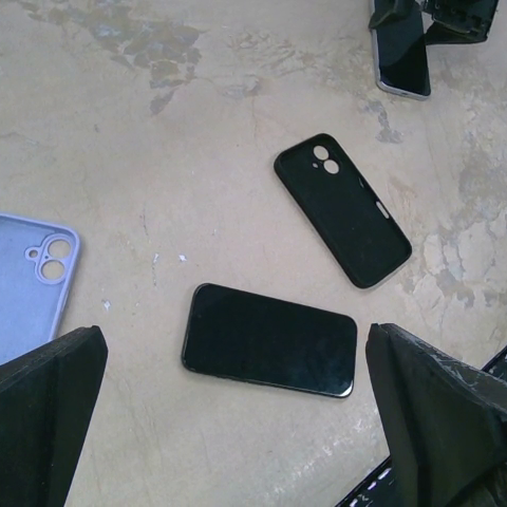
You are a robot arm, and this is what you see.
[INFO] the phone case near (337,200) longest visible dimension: 15.2 centimetres
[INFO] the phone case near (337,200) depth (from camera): 43.7 centimetres
